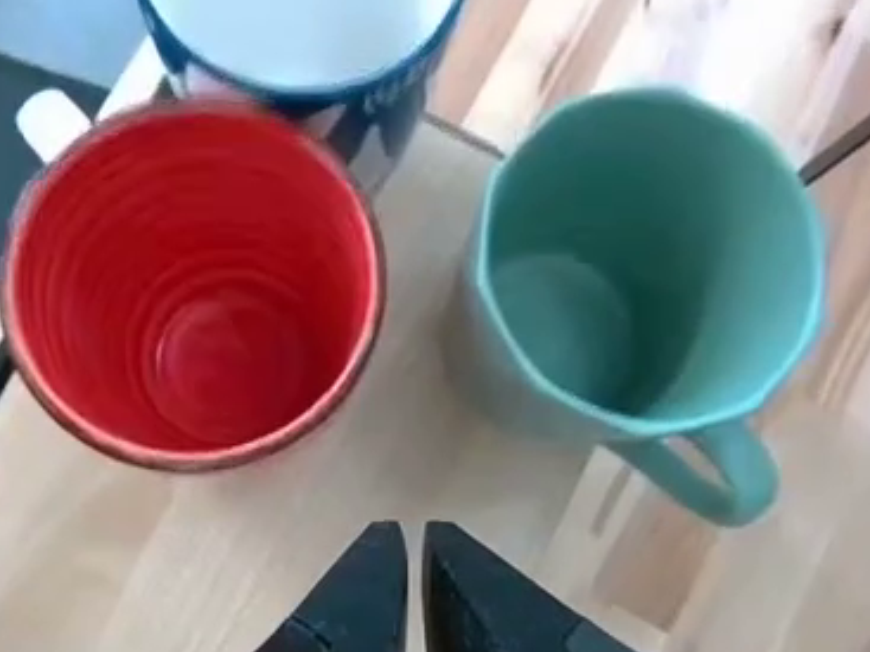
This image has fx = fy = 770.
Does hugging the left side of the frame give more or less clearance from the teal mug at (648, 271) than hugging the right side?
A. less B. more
B.
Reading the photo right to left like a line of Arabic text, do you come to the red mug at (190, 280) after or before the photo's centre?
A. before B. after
B.
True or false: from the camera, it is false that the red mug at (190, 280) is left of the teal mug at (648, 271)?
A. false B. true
A.
